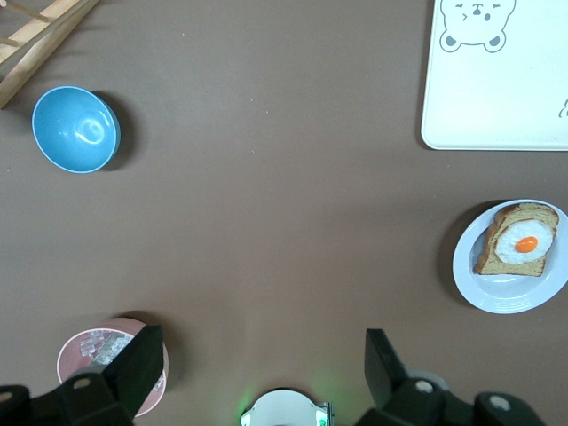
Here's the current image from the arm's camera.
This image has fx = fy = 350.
**Question:** Between the surface at (x=467, y=158) and the surface at (x=455, y=97), how far is it? Round it.
**Answer:** Straight line: 4in.

**Question:** dist the surface at (x=334, y=169) to the surface at (x=42, y=64)? Round it.
**Answer:** It's about 20in.

**Question:** How far is the surface at (x=301, y=153) from where the picture was taken? Round it.
**Answer:** Somewhere near 24in.

